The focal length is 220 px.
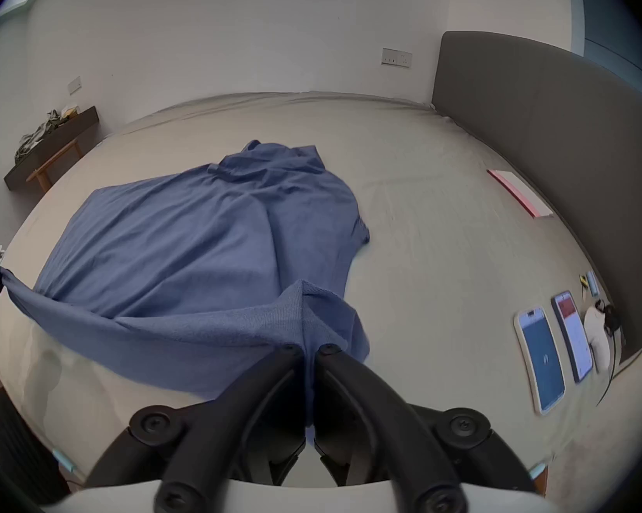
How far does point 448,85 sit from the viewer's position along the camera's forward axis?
79.7 centimetres

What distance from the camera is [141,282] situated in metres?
0.229

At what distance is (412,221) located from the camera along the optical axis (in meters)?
0.340

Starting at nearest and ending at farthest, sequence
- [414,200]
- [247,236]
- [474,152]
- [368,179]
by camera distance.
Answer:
[247,236] → [414,200] → [368,179] → [474,152]

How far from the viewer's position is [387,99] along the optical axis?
934 millimetres

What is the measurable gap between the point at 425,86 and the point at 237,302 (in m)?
1.461

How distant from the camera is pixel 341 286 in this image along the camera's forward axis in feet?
0.861

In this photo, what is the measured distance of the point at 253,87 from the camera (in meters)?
0.940

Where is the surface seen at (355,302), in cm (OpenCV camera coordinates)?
(4.0, 5.4, 25.1)

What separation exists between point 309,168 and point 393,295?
10.76 inches

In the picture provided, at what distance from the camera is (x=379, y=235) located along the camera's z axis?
318mm

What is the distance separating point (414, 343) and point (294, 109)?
2.845 ft

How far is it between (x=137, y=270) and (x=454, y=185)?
2.035 feet

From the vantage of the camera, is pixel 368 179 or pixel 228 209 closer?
pixel 228 209

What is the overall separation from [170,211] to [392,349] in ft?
1.314

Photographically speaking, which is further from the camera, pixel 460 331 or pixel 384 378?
pixel 460 331

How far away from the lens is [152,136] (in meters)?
0.621

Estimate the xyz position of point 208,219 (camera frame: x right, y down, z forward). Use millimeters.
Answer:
(-172, -55, 306)

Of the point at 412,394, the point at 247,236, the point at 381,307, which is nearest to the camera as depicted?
the point at 412,394

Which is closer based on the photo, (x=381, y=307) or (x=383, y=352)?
(x=383, y=352)

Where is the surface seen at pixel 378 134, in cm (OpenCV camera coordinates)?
(17.6, -36.7, 58.4)

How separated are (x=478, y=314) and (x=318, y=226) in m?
0.255

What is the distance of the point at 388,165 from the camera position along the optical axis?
1.499ft
